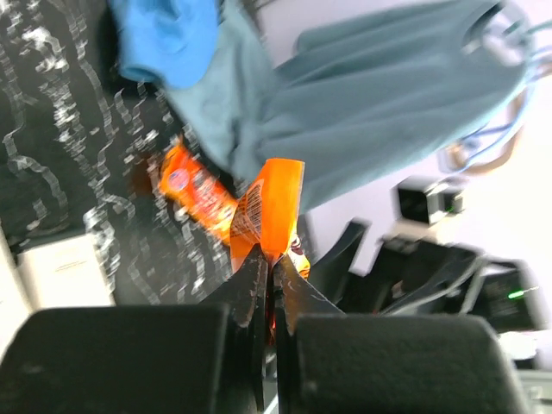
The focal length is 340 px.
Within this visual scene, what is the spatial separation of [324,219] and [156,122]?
53.6cm

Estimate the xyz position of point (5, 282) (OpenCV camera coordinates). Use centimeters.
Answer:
(-20.0, 5.3, 24.5)

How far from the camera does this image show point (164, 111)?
478mm

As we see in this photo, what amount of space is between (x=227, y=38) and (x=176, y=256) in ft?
1.433

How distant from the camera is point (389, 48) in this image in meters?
0.608

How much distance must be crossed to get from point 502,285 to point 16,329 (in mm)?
365

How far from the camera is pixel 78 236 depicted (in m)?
0.299

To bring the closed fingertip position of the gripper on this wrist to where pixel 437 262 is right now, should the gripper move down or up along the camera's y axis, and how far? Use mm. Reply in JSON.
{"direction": "down", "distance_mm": 26}

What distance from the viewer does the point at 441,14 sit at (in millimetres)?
587

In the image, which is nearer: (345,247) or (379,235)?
(345,247)

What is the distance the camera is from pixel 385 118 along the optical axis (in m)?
0.490

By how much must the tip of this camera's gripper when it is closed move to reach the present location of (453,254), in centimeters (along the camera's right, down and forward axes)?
(14.6, 1.7, 12.5)

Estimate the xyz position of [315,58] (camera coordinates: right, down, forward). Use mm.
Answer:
(82, -326, 718)

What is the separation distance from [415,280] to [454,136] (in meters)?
0.229

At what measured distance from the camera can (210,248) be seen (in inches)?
19.92

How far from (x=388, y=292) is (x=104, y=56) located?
1.383ft

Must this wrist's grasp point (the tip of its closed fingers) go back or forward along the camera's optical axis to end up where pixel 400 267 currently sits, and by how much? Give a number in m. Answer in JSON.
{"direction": "forward", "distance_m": 0.172}

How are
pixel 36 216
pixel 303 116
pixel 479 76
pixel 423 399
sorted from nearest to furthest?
1. pixel 423 399
2. pixel 36 216
3. pixel 479 76
4. pixel 303 116

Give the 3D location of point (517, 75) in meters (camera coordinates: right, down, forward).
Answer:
(0.329, -0.185, 0.457)

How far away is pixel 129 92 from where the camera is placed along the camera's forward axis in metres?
0.429

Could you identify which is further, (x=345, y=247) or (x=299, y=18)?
(x=299, y=18)

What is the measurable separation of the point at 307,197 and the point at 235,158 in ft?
0.506

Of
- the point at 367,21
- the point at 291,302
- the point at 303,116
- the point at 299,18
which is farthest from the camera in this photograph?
the point at 299,18

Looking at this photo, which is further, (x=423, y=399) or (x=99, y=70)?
(x=99, y=70)

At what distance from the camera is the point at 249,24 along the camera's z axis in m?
0.735

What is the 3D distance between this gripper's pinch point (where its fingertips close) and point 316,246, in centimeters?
74.1

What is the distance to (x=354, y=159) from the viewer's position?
483mm
